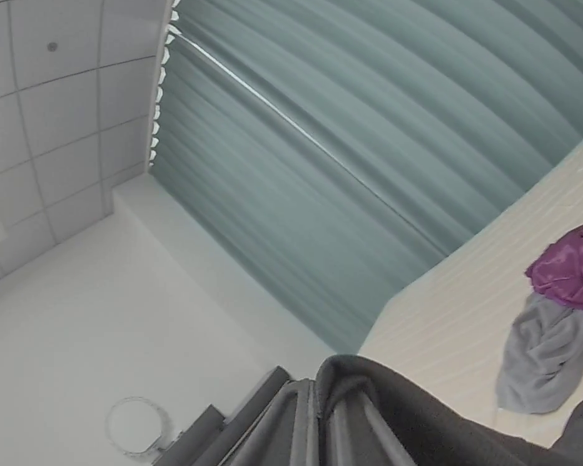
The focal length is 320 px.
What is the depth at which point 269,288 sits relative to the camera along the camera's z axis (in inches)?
122.32

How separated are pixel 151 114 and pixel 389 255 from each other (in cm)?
244.5

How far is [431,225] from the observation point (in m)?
1.78

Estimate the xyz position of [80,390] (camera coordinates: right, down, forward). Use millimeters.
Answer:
(-1810, 1343, 2359)

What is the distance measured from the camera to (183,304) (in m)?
3.09

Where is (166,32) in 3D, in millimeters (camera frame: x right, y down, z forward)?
(-1009, -1558, 2204)

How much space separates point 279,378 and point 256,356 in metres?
0.34

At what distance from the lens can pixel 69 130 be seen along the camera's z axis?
7.155 ft

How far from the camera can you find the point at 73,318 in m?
2.65

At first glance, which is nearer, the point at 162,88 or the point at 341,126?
the point at 341,126

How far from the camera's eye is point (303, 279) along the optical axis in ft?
8.96

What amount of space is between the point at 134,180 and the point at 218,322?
1.73m

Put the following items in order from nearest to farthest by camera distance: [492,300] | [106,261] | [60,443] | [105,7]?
[492,300], [105,7], [60,443], [106,261]

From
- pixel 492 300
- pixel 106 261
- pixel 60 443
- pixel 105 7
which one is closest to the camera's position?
pixel 492 300

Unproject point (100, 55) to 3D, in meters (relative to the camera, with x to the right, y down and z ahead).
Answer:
(-1.374, -1.228, 1.928)

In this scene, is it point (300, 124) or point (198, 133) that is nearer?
point (300, 124)

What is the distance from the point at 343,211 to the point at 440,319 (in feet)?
3.89

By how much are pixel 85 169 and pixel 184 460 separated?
99.28 inches

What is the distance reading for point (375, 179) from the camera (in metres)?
1.85

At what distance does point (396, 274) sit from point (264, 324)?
54.06 inches

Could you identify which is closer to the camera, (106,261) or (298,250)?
(298,250)

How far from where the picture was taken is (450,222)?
1.70 metres

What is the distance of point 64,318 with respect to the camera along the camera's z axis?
261.5cm
